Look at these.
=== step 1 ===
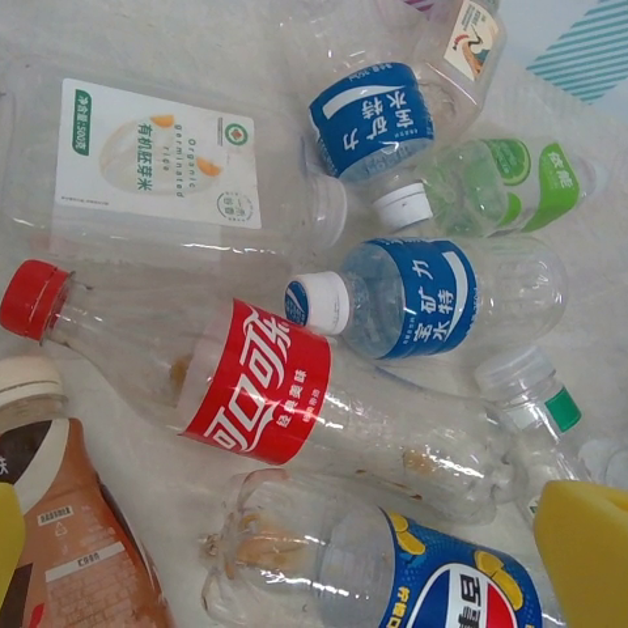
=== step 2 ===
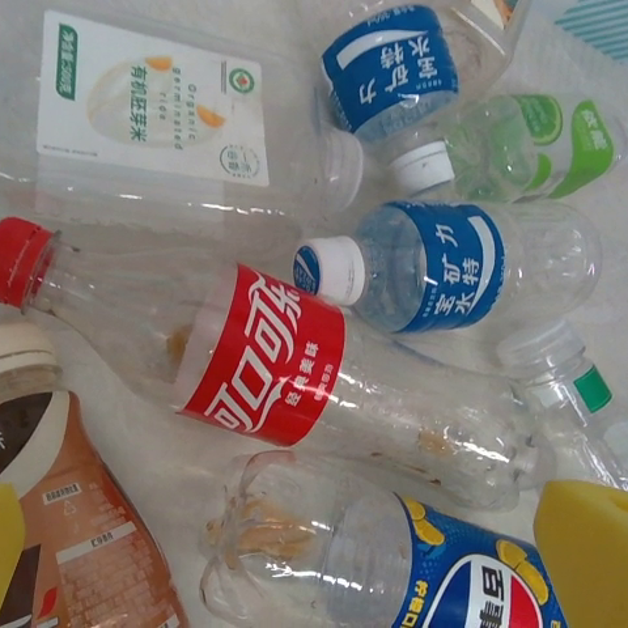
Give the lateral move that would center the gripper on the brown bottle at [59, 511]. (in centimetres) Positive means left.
6.5

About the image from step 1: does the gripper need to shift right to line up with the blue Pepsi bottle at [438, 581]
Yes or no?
Yes

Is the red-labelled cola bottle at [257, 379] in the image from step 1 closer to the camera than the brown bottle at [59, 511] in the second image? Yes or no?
No

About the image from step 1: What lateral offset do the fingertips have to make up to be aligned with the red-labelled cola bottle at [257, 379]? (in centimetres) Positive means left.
0.7

